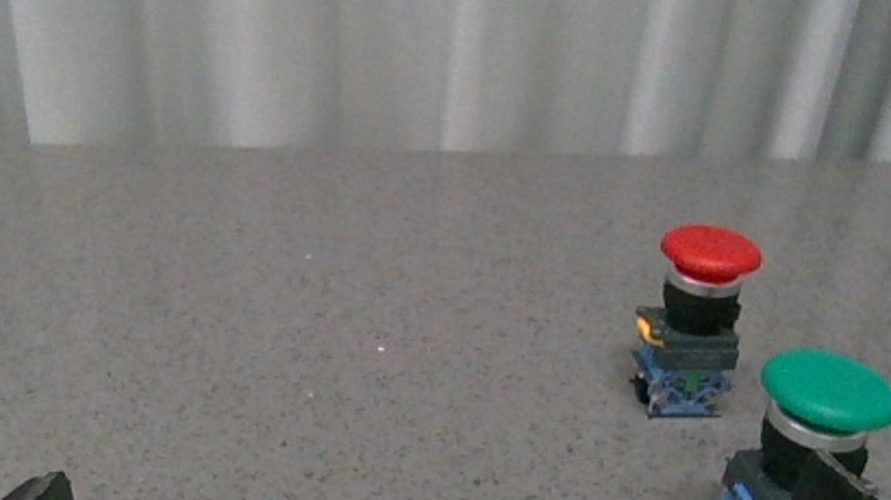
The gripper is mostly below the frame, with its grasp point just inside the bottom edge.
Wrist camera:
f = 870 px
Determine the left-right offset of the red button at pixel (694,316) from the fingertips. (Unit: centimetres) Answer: 13.6 to the right
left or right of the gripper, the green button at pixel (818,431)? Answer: right
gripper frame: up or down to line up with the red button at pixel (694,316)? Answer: down
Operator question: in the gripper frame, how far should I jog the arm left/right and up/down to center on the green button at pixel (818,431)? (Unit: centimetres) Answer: 13.6 to the right, then 9.2 down
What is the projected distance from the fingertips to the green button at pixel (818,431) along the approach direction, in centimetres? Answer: 12.9
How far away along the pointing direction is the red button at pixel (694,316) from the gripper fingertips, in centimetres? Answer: 22.6
